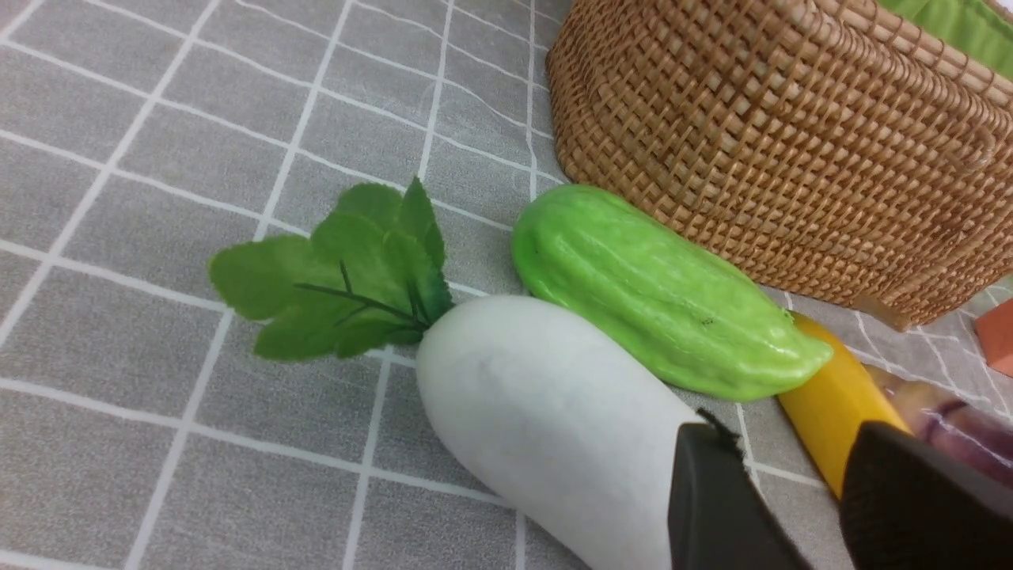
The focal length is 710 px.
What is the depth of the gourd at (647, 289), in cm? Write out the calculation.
Physical size: about 13.0 cm
Edges: (525, 208), (794, 386)
Size in the image = sqrt((794 - 525)^2 + (386 - 208)^2) = 323 px
Distance from the camera = focal length * physical size / size in the image = 710 * 13.0 / 323 = 28.6 cm
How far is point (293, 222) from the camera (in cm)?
25.1
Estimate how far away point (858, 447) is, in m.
0.11
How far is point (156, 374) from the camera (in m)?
0.20
